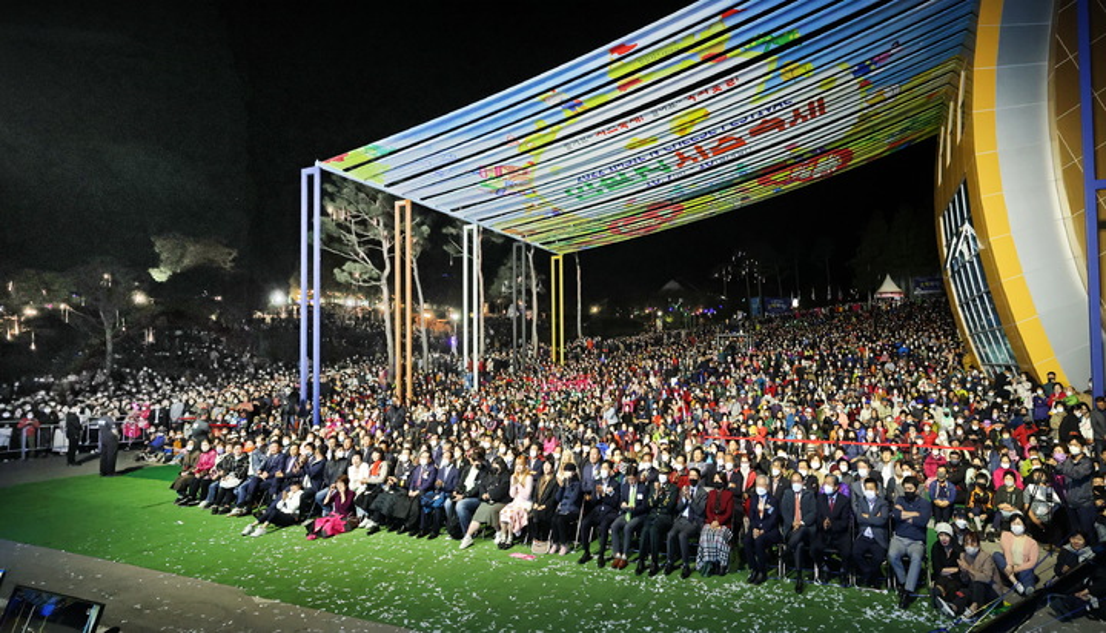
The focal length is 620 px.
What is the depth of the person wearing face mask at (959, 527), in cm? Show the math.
Edges: (956, 505), (961, 544)
Physical span: about 38.7 cm
Apparent span = sqrt((961 - 956)^2 + (544 - 505)^2) = 39 px
Distance = focal length * physical span / apparent span = 620 * 38.7 / 39 = 615.2 cm
